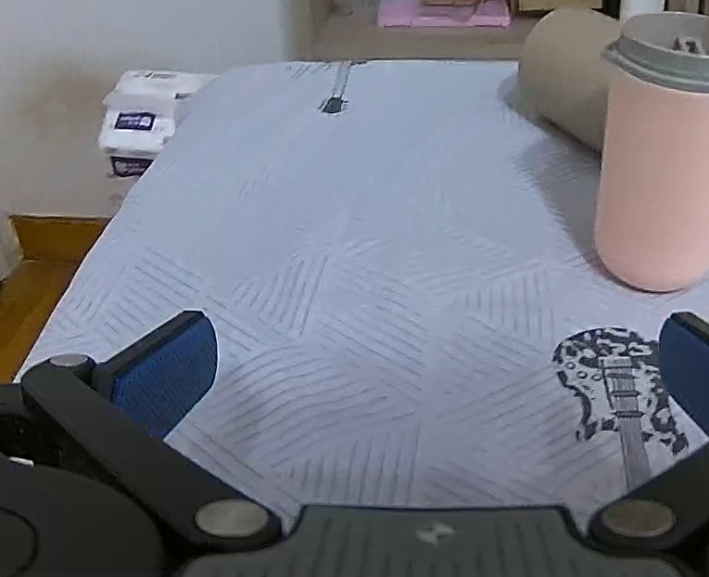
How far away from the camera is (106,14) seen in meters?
1.165

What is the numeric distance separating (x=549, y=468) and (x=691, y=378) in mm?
115

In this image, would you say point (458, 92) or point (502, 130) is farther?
point (458, 92)

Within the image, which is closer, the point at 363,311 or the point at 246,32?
the point at 363,311

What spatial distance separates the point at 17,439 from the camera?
0.300 feet

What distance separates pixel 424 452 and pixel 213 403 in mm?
82

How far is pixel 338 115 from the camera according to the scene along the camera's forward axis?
0.453m

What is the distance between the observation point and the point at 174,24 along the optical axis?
3.815 feet

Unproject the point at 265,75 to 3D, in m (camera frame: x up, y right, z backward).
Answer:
(0.162, -0.071, -0.517)

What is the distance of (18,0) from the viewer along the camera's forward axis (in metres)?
1.157

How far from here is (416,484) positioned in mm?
227

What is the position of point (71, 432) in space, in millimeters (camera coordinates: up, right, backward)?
(-19, -35, -81)

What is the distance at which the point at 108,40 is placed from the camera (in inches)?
47.18

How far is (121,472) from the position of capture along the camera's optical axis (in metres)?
0.074

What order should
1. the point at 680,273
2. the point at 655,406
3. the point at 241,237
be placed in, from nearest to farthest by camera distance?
the point at 655,406
the point at 680,273
the point at 241,237

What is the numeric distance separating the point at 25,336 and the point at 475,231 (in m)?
1.314

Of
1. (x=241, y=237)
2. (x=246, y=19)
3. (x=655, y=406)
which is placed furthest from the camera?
(x=246, y=19)

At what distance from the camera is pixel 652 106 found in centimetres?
23.6

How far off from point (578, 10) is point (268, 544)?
40.6 cm

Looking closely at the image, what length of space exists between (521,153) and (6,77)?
1.248 metres

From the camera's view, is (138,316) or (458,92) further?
(458,92)

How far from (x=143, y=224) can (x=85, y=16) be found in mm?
1014

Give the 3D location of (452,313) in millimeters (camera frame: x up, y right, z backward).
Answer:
(-11, 42, -294)
